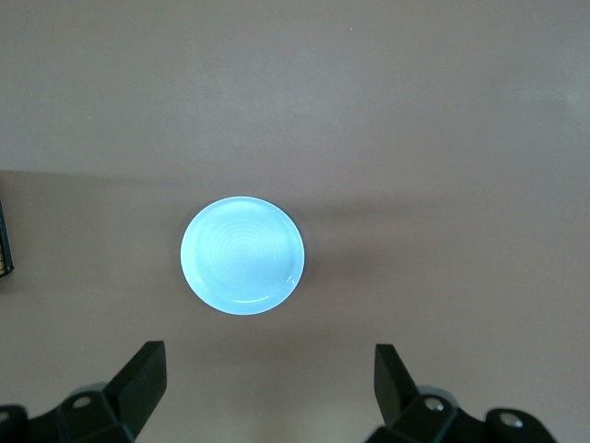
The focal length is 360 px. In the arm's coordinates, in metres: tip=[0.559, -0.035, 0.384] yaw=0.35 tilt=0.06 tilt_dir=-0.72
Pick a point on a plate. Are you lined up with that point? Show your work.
Plate: at (242, 254)
Going straight down, the gripper lands at: (280, 220)
Error right in the image ≈ -0.060 m
Error up in the image ≈ -0.053 m
Image right, in the arm's axes = (cos(yaw), sin(yaw)) = (cos(0.35), sin(0.35)) = (0.939, 0.343)
Image up, in the arm's axes = (-sin(yaw), cos(yaw)) = (-0.343, 0.939)
Move = error right × image right + error up × image up = -0.060 × (0.939, 0.343) + (-0.053) × (-0.343, 0.939) = (-0.038, -0.070) m
Goal = tip + move = (0.559, -0.035) + (-0.038, -0.070) = (0.521, -0.105) m
Length of the move = √((-0.038)² + (-0.070)²) = 0.080 m
Lined up (within 0.02 m)? 0.080 ≥ 0.02, so no
